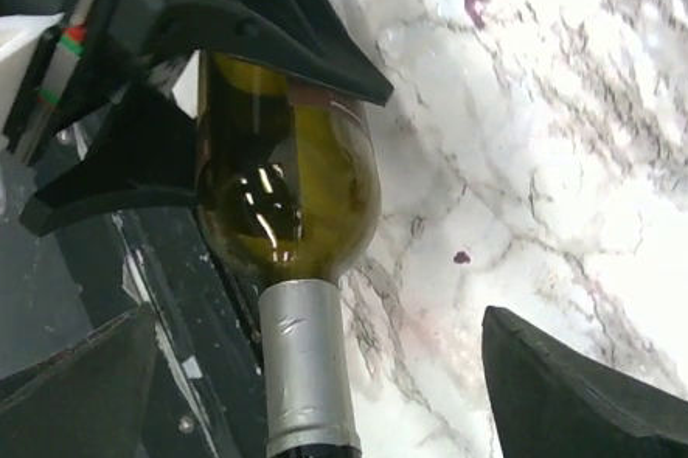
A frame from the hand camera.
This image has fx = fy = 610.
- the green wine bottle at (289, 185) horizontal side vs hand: left
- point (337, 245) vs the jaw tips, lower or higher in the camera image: higher
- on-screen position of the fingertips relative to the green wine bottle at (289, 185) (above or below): below
